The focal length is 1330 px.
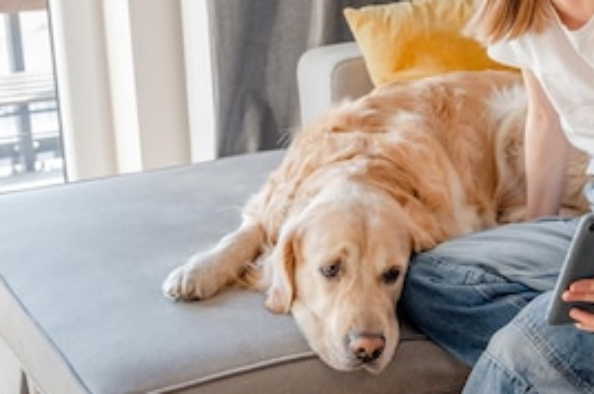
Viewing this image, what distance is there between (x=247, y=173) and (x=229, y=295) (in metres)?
0.61

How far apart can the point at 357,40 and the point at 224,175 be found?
40 cm

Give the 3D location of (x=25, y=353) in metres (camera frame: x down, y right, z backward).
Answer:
(0.24, -0.41, -2.10)

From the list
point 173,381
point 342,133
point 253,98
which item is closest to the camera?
point 173,381

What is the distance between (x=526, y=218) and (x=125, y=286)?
68 cm

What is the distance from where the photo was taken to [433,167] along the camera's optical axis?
7.37ft

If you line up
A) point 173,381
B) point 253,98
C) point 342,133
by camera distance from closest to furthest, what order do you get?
point 173,381, point 342,133, point 253,98

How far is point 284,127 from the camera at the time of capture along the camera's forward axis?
3173 millimetres

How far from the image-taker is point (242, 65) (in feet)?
10.2

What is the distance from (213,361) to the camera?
188 centimetres

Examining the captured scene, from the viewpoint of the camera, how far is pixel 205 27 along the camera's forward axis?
3.14 meters

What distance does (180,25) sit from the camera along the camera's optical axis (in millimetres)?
3256

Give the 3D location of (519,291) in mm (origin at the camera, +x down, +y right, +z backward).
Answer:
(139, 328, -1942)

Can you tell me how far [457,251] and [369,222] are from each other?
0.15 metres

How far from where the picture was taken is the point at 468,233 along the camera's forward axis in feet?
7.30

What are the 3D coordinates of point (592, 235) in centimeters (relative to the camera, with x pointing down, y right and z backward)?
(5, 36, -157)

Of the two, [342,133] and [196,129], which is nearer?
[342,133]

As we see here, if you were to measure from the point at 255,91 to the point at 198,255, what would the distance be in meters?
1.06

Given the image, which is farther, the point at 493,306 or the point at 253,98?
the point at 253,98

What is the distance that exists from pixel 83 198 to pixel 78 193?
0.11 feet

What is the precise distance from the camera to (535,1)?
199 centimetres

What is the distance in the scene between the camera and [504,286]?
195 centimetres

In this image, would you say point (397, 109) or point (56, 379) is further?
point (397, 109)
